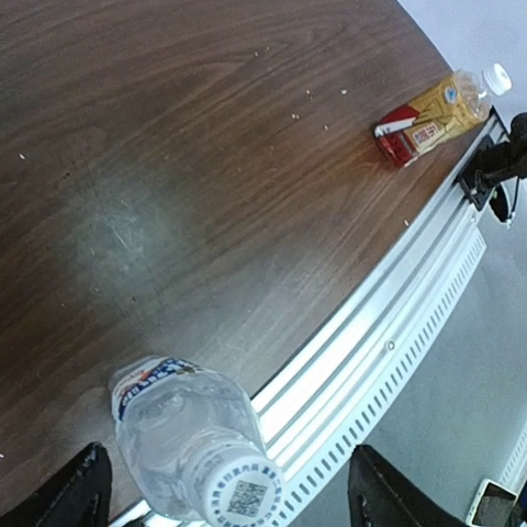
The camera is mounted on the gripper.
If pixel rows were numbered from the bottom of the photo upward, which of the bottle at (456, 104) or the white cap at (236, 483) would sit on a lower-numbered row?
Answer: The white cap
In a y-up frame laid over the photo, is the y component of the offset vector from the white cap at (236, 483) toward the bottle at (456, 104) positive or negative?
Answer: Positive
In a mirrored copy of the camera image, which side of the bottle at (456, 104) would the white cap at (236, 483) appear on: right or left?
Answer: Right
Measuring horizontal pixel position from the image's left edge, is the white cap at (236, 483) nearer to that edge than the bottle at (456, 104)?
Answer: Yes
